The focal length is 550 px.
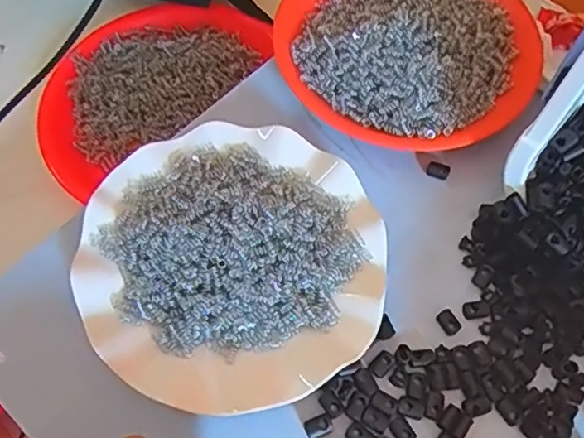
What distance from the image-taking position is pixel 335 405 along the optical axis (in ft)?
1.04

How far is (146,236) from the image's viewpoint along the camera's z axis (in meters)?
0.34

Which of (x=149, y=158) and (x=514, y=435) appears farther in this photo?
(x=149, y=158)

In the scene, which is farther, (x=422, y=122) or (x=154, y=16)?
(x=154, y=16)

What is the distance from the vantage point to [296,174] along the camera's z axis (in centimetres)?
37.0

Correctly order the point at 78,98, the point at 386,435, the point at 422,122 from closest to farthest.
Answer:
1. the point at 386,435
2. the point at 422,122
3. the point at 78,98

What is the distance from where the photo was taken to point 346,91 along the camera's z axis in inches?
15.36

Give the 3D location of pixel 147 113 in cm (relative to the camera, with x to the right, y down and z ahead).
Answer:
(-12.3, -8.9, 47.2)

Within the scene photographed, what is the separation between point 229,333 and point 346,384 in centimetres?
7.5

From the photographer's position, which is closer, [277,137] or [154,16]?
[277,137]

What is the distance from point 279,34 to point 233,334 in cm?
22.1

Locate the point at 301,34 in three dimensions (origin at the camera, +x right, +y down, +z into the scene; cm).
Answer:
(0.7, -13.8, 41.6)

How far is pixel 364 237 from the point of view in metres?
0.34

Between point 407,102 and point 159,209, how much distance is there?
0.18 meters

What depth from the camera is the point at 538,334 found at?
1.097 ft

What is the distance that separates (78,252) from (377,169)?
8.19 inches

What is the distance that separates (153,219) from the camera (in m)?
0.34

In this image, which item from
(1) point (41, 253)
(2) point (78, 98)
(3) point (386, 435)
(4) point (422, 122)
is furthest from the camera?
(2) point (78, 98)

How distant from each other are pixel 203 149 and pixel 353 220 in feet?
0.36

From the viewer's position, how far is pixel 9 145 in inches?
17.50

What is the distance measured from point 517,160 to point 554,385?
13.6 cm

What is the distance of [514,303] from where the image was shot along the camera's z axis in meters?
0.34

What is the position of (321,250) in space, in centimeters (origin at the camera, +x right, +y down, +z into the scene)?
(1.8, 1.9, 33.7)
